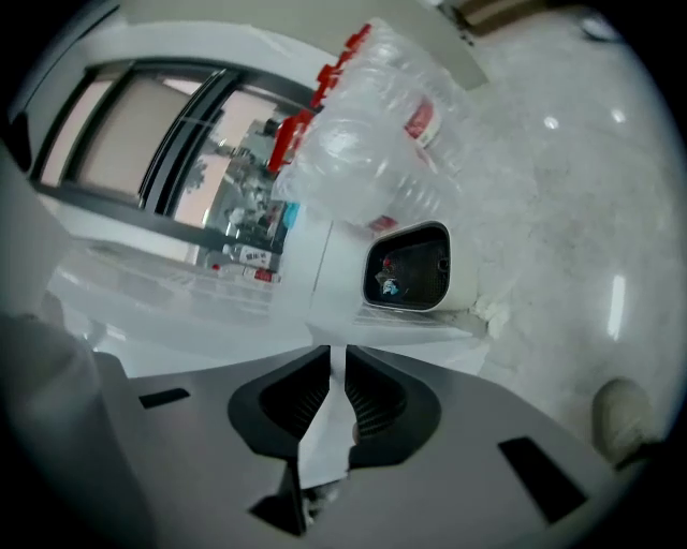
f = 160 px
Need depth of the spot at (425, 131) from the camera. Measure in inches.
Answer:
I'd estimate 13.6 inches.
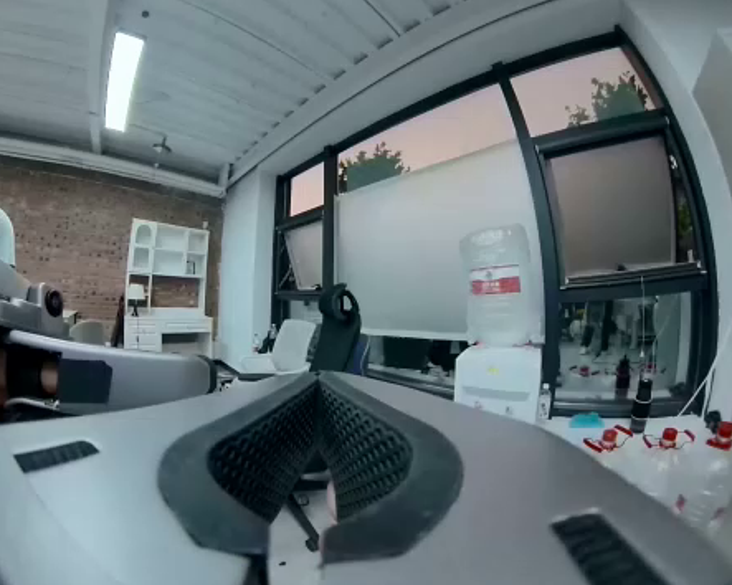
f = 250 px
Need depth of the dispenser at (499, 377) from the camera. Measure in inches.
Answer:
I'd estimate 32.7 inches.
